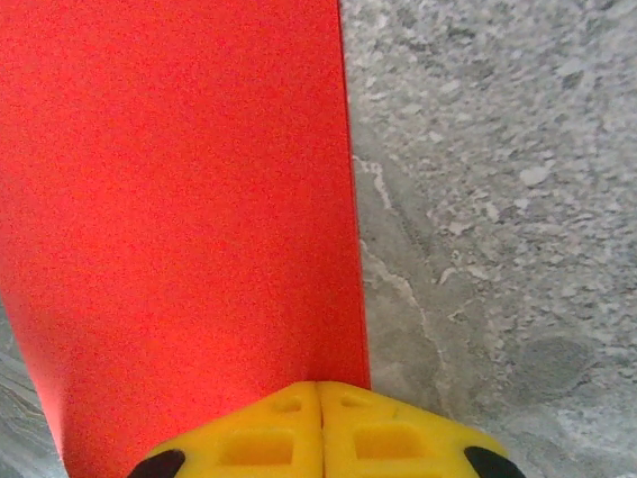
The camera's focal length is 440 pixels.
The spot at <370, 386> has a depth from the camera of 0.09 m.
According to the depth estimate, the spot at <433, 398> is 0.08 m from the camera.
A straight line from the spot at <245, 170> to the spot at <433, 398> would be 0.06 m long.
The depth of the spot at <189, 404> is 0.11 m.
